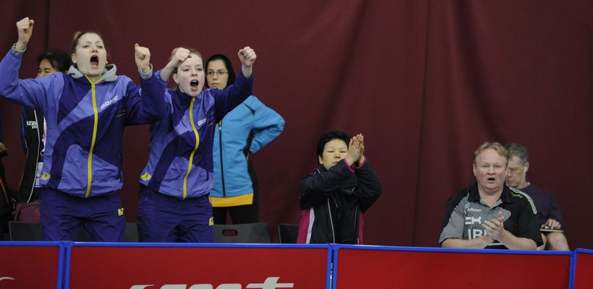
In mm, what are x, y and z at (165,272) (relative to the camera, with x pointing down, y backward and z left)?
(538, -6348, 550)

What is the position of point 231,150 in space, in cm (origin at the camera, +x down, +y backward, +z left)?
(4, -1073, 46)

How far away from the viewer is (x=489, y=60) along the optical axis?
12.5 metres

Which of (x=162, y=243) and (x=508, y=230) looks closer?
(x=162, y=243)

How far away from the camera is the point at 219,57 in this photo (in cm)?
1076

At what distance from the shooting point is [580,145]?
41.2 ft

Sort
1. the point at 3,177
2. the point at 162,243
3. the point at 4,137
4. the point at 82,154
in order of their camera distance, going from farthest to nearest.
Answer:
1. the point at 4,137
2. the point at 3,177
3. the point at 82,154
4. the point at 162,243

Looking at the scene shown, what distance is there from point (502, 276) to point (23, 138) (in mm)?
4349

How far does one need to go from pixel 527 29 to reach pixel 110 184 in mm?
5367

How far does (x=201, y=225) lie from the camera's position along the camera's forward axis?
865 centimetres

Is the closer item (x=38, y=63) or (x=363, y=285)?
(x=363, y=285)

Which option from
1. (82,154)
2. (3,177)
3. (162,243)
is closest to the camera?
(162,243)

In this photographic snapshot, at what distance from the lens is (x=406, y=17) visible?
492 inches

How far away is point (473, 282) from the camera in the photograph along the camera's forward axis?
22.1ft

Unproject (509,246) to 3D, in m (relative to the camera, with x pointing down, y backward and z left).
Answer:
(0.56, -8.30, -1.17)

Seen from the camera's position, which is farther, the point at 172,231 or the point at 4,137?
the point at 4,137

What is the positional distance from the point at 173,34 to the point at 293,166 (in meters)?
1.48

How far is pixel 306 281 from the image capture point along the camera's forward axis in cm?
655

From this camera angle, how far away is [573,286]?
6.86 meters

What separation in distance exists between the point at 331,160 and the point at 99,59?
1.84 meters

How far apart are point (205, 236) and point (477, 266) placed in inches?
92.0

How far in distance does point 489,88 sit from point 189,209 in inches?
179

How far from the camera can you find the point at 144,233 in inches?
332
